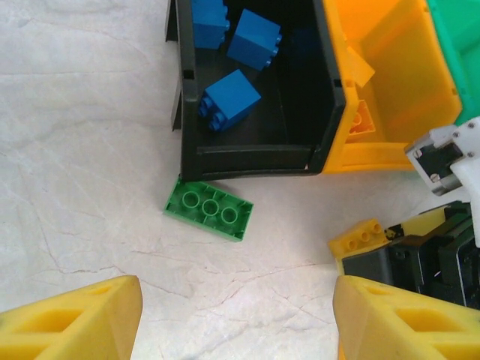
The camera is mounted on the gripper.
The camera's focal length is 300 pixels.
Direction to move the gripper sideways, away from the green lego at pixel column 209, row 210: right.
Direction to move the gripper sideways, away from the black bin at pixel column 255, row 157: left.
